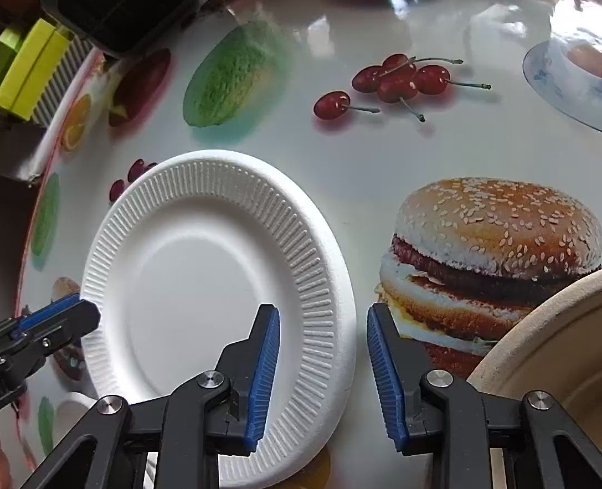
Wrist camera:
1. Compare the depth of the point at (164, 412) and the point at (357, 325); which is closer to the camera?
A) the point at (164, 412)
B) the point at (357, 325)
A) the point at (164, 412)
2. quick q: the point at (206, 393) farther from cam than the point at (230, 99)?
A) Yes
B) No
B) No
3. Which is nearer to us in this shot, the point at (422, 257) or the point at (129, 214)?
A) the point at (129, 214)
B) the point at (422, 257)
B) the point at (422, 257)
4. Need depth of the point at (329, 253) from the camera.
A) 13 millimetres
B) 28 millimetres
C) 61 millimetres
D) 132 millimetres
D) 132 millimetres
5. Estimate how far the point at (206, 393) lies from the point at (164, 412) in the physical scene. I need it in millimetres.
11 millimetres.
